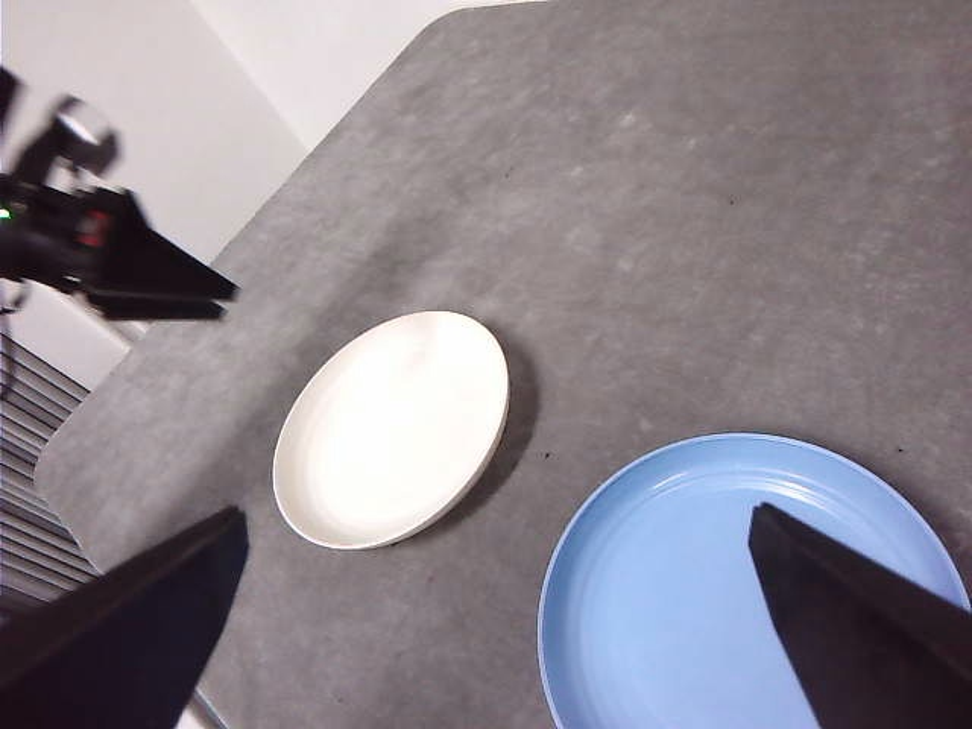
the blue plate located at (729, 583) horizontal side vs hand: Right
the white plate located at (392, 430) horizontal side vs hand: Left
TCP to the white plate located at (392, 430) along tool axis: 36.7 centimeters
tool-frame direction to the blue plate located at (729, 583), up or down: Down
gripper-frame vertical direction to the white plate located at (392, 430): Down
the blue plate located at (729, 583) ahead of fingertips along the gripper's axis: 18.6 centimeters
